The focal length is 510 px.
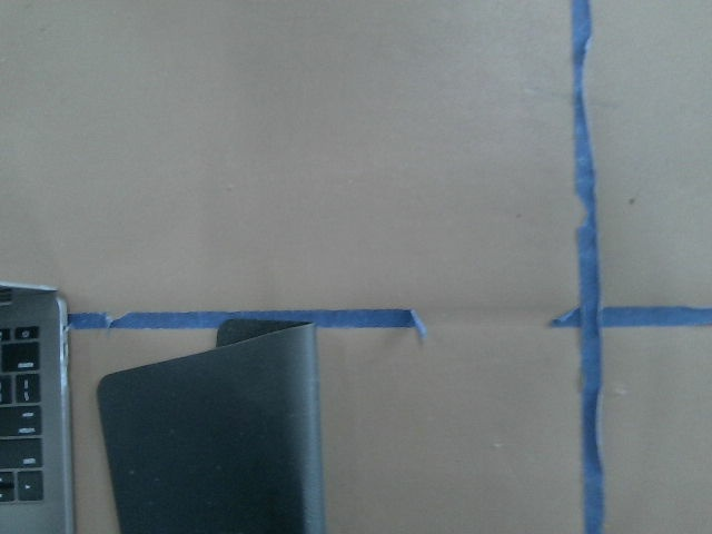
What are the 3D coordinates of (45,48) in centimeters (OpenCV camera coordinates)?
(-20.0, -13.9, 32.9)

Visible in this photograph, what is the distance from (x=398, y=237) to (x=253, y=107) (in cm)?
11.6

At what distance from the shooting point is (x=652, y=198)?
265 mm

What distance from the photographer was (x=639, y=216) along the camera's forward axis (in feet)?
0.87

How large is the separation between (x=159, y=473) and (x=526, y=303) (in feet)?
0.74

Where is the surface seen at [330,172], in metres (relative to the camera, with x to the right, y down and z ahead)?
(-0.015, -0.053, 0.293)

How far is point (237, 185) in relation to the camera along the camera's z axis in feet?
0.99

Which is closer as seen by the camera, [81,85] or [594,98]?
[594,98]

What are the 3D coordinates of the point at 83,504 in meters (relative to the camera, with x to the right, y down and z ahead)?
(-0.163, 0.143, 0.305)

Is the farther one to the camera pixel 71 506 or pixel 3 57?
pixel 3 57

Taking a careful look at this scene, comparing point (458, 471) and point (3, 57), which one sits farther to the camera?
point (3, 57)

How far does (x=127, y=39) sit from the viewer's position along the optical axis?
319mm

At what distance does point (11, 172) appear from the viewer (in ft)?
1.07

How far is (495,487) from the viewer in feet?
0.88

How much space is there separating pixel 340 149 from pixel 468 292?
10.7 cm

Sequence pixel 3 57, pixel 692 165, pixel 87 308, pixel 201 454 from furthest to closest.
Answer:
1. pixel 3 57
2. pixel 87 308
3. pixel 201 454
4. pixel 692 165

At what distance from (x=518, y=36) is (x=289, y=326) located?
0.20 meters

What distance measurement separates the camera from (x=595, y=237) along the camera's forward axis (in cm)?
26.8

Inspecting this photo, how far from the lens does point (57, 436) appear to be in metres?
0.30

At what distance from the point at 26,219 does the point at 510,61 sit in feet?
1.00

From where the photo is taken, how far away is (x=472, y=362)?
27.3cm

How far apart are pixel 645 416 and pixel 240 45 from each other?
30.3 cm

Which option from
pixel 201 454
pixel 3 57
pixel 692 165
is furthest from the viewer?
pixel 3 57
